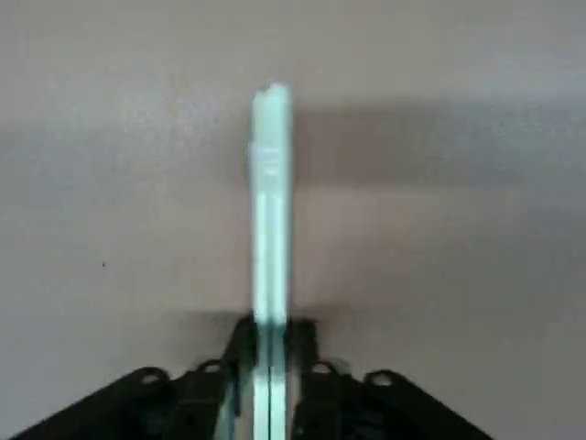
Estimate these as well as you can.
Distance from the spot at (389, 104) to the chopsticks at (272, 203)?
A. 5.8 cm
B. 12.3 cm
A
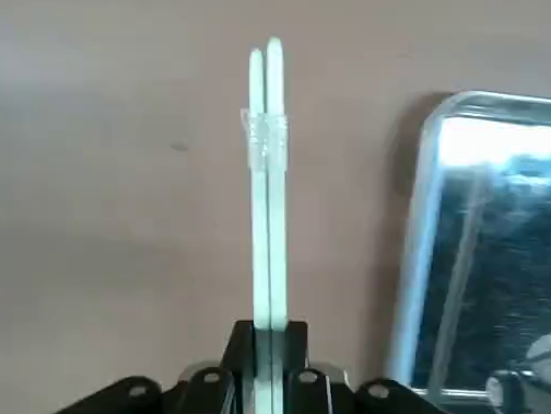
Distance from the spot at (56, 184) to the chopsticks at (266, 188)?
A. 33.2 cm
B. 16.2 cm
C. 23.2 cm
B
